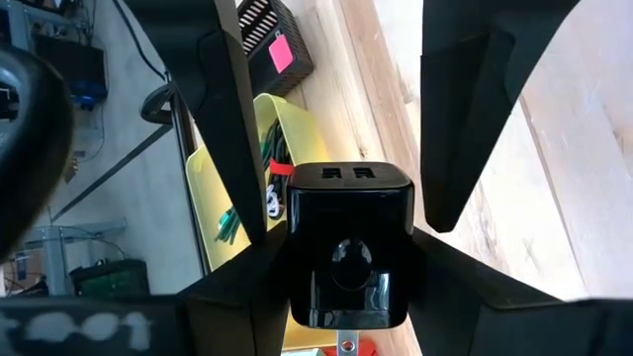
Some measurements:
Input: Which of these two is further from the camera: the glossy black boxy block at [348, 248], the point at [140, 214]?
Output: point at [140, 214]
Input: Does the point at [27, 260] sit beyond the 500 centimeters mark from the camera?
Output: nope
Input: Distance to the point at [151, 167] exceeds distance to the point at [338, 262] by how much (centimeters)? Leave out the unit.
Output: 233.7
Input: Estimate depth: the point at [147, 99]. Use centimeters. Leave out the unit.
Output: 53.2
